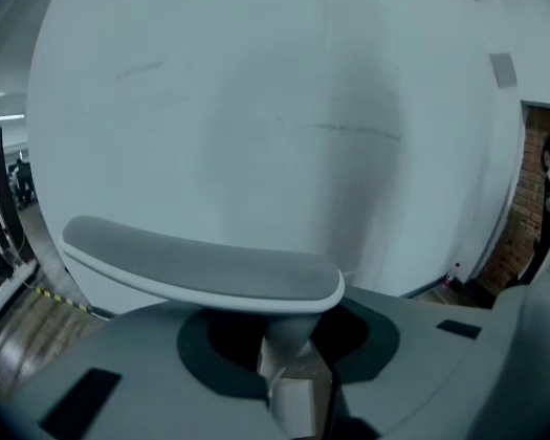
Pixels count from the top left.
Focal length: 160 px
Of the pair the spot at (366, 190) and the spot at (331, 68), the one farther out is the spot at (366, 190).
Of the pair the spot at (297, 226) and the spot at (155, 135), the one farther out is the spot at (297, 226).
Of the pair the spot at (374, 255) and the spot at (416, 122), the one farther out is the spot at (374, 255).
